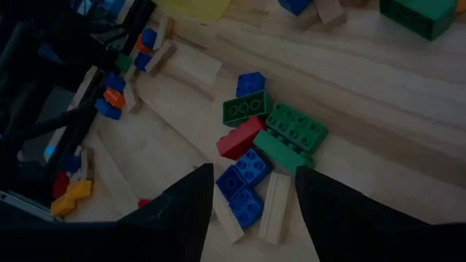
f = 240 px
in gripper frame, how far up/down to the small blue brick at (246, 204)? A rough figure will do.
Move 11 cm down.

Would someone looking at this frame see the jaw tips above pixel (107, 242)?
Yes.

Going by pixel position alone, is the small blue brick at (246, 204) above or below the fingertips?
The small blue brick at (246, 204) appears below the fingertips in the picture.

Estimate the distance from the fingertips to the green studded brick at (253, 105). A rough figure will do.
Close to 20 cm.

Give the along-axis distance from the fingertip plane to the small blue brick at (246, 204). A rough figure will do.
13 cm or so.

